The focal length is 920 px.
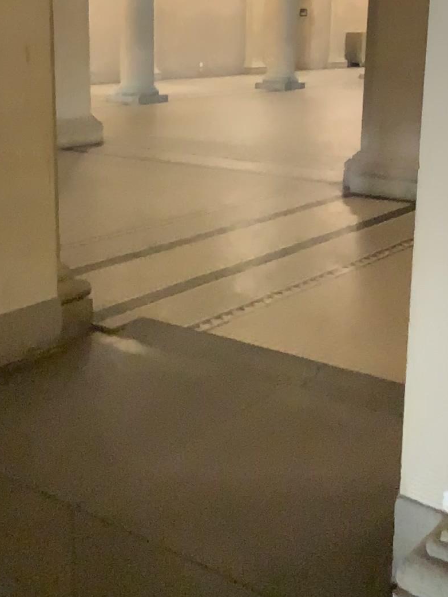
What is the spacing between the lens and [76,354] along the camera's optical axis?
3624mm

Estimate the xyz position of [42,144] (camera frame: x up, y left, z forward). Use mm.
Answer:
(569, 674, 3343)

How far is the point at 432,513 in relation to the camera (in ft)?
6.76

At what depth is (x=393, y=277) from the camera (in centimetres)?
455

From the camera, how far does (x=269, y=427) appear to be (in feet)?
9.86

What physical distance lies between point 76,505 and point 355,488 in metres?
0.77

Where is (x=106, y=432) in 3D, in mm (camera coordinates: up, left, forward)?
(-423, 375, 2960)

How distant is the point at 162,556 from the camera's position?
2291mm

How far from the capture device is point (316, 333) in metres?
3.85

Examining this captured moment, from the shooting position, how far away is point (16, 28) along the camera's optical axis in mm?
3177

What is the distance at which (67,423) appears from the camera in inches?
119

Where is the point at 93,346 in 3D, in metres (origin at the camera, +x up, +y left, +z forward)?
(-0.19, 0.53, 3.72)

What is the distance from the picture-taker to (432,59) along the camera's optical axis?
1.96 metres
